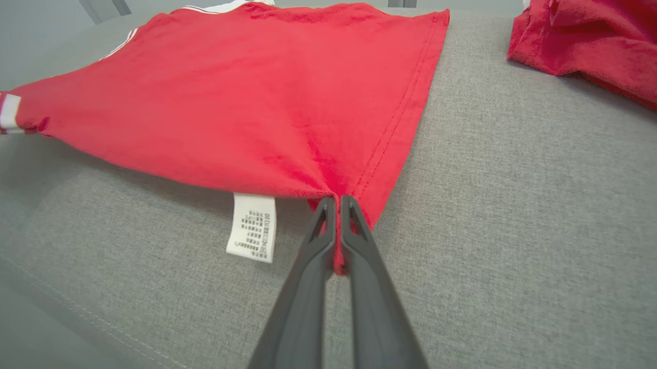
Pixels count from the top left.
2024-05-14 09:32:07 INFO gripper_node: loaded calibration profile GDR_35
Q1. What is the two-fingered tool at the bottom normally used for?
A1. Gripping

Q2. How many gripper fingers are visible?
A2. Two fingers

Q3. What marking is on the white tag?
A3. Small dark printed text

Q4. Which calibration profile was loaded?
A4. The calibration profile loaded was GDR_35.

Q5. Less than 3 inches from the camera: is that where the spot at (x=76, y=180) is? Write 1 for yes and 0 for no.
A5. 0

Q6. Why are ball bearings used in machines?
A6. They reduce friction between moving parts, such as a rotating shaft and its housing.

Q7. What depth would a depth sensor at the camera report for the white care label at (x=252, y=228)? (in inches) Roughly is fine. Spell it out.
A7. five inches

